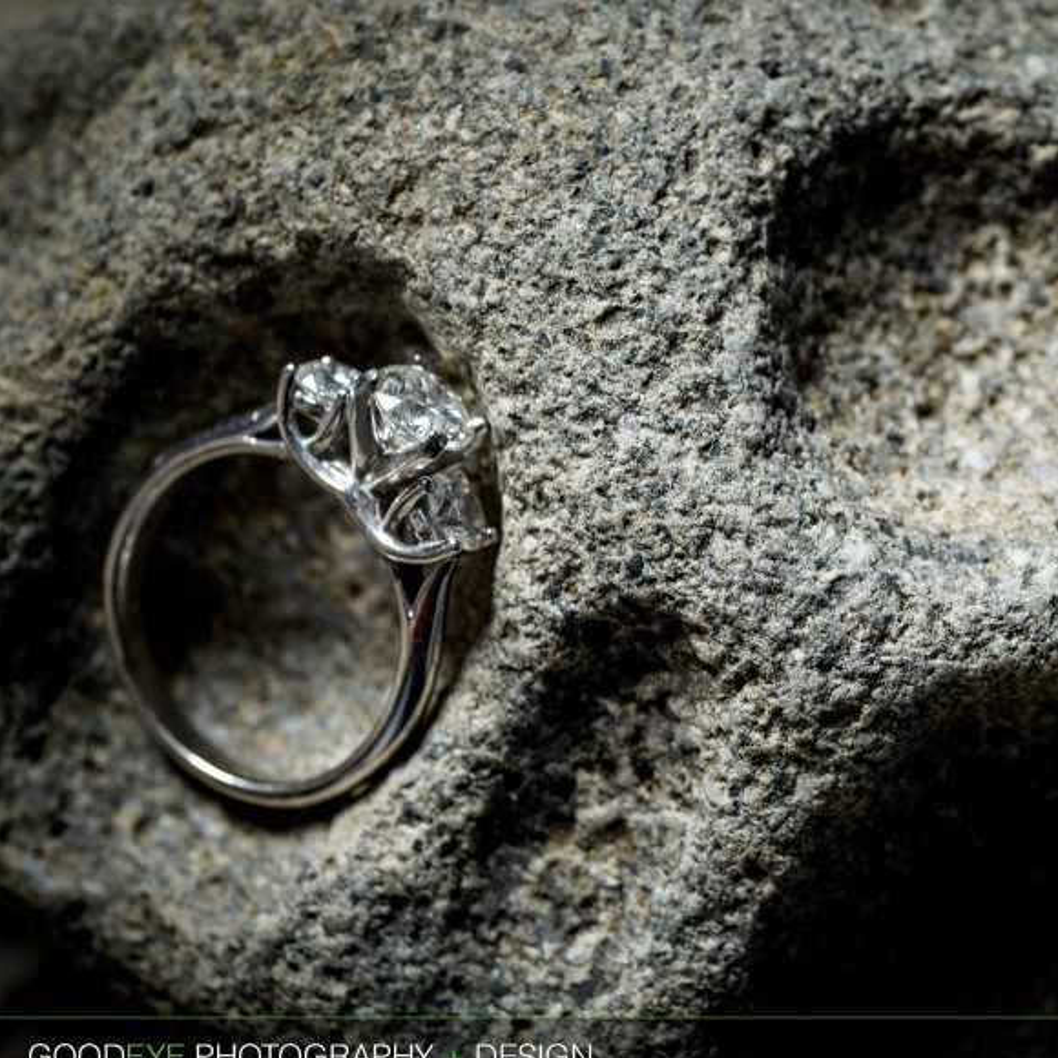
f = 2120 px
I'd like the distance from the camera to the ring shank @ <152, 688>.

Maybe 12.1 cm.

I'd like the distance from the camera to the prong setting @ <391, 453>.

Maybe 10.9 cm.

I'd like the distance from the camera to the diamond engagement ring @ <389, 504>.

Maybe 11.0 cm.

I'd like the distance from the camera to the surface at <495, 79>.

Maybe 11.2 cm.

